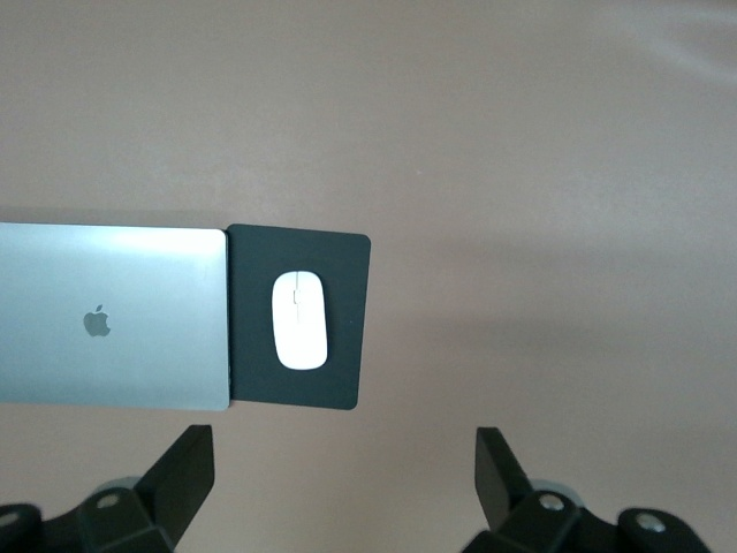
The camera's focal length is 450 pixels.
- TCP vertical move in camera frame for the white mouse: Up
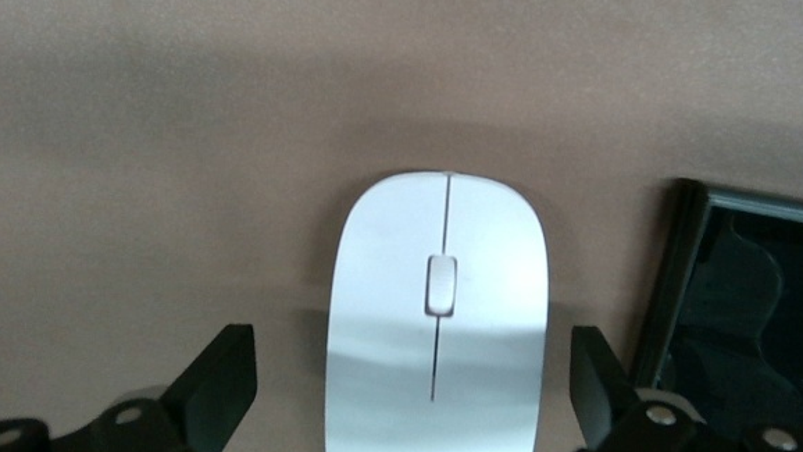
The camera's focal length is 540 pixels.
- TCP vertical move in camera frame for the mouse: Up
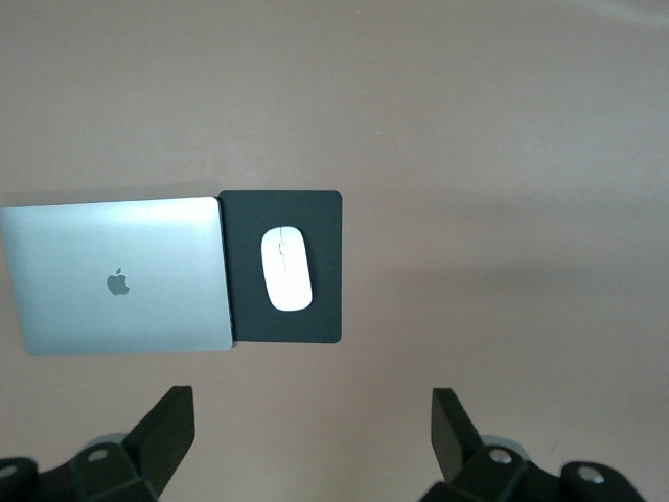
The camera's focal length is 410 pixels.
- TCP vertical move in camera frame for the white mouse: Up
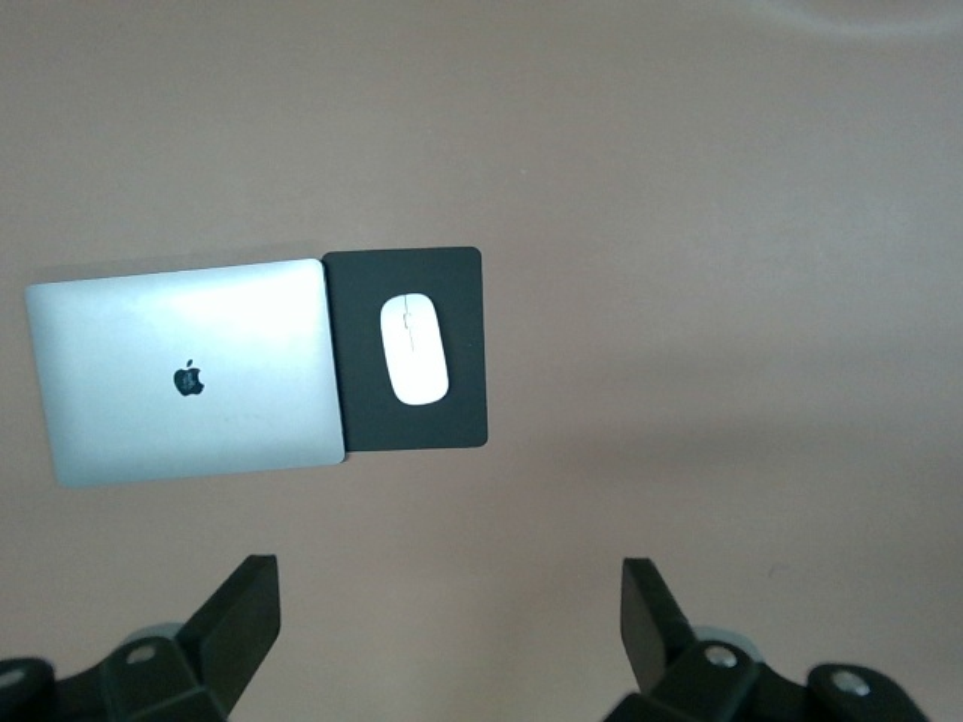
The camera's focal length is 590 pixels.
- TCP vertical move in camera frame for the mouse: Up
